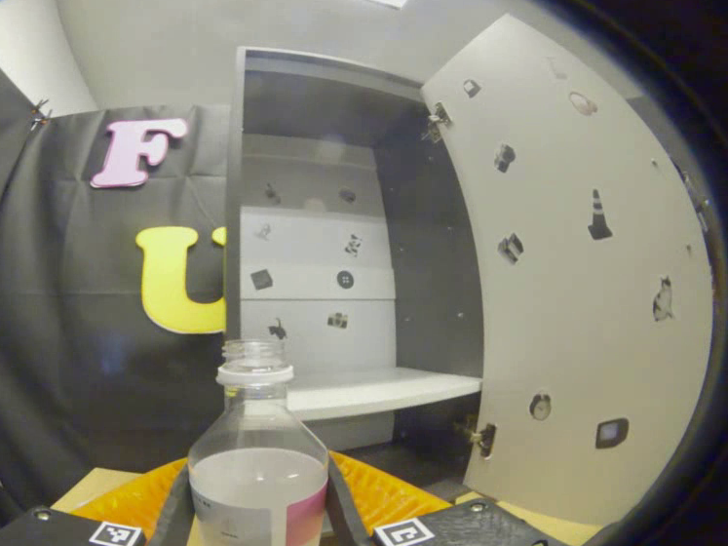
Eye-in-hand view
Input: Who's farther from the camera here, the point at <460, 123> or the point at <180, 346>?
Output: The point at <180, 346> is more distant.
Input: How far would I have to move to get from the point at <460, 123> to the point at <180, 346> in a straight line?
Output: Approximately 0.371 meters.
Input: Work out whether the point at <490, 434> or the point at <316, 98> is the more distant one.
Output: the point at <316, 98>
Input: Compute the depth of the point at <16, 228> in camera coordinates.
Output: Roughly 0.212 meters from the viewpoint.
